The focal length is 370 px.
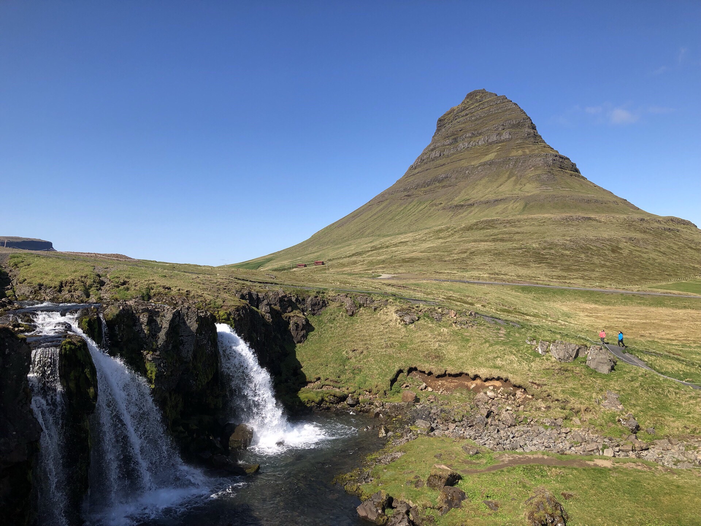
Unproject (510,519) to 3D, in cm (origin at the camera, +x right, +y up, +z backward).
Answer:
(1009, -1617, -2342)

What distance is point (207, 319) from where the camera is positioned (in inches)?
1606

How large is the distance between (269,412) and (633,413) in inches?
1441

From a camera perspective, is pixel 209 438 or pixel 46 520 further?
pixel 209 438

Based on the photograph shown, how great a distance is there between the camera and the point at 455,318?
197 ft

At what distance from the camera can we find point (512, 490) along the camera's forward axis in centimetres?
2598

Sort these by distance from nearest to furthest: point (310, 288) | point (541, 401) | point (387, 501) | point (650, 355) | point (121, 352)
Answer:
point (387, 501) → point (121, 352) → point (541, 401) → point (650, 355) → point (310, 288)

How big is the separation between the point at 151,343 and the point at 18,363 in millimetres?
13669

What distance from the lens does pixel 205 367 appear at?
38938 mm

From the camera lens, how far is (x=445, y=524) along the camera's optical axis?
24203 millimetres

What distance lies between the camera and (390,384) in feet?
160

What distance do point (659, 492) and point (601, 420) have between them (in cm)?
1115

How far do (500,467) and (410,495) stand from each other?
7.63 metres

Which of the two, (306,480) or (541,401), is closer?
(306,480)

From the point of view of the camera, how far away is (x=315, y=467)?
108ft

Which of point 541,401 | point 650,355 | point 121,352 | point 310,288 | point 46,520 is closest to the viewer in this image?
point 46,520

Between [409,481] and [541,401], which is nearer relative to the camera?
[409,481]

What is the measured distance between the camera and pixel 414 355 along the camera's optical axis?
53000 mm

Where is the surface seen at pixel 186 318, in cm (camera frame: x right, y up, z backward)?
(-1690, -572, -3819)

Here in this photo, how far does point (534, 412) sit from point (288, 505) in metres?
26.2

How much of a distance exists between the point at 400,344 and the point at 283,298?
2120 centimetres

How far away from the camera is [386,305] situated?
215ft

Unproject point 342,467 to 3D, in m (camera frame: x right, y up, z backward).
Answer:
(-0.73, -18.04, -32.81)
